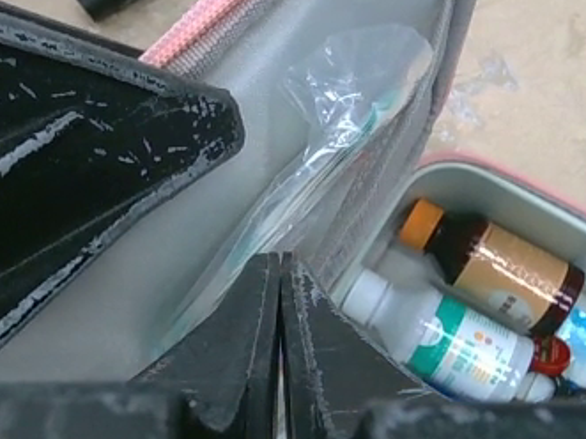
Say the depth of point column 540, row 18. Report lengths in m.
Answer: 0.479
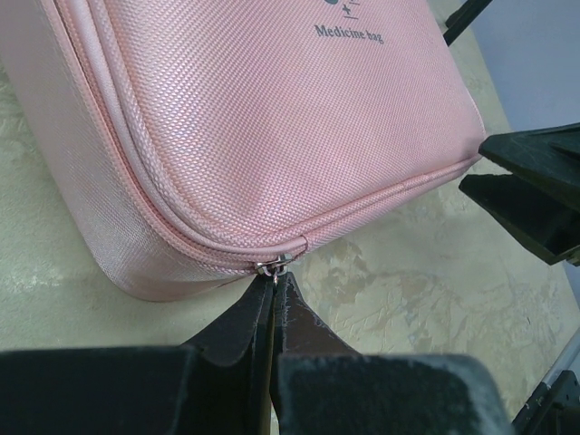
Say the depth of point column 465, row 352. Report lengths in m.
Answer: 0.332
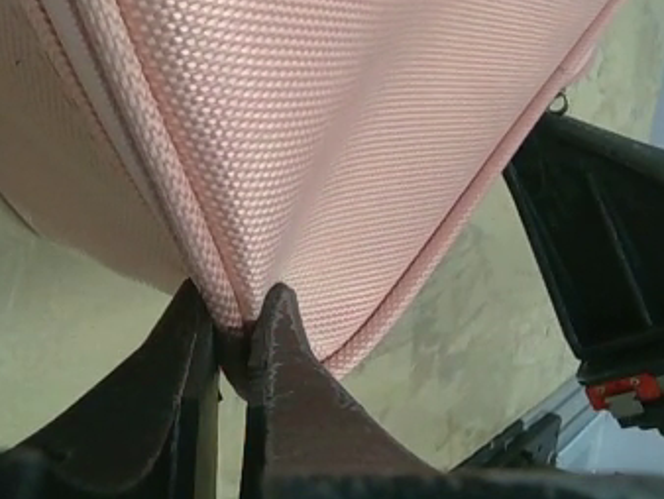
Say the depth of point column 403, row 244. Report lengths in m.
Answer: 0.171
